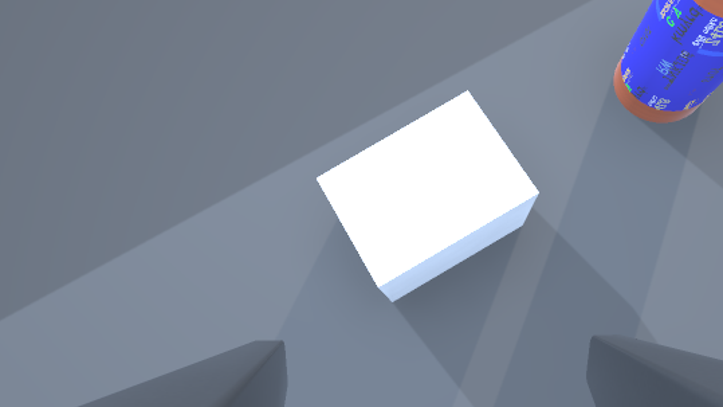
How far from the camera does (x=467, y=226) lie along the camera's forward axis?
9.57 inches

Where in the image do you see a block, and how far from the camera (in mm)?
(429, 196), 250 mm

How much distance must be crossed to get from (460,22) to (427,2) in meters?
0.026

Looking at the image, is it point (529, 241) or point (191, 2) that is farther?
point (191, 2)

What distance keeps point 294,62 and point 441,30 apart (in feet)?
0.308

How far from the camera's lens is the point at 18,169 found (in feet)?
1.180

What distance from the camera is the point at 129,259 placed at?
0.330 meters

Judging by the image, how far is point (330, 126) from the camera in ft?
1.096

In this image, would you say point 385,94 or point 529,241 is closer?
point 529,241

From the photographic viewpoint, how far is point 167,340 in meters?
0.313

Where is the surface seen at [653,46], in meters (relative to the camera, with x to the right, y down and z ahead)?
(0.139, -0.075, 0.257)

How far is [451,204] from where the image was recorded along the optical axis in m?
0.247

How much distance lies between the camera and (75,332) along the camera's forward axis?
0.323 meters

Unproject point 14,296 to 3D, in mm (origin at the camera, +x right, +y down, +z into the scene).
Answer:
(-205, 55, 335)

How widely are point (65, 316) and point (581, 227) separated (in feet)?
0.976

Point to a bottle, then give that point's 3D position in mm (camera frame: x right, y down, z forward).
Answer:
[699, 39], at (145, -70, 231)

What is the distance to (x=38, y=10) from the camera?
394 mm

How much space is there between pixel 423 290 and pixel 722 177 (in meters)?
0.173

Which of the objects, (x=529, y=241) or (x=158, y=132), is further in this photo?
(x=158, y=132)
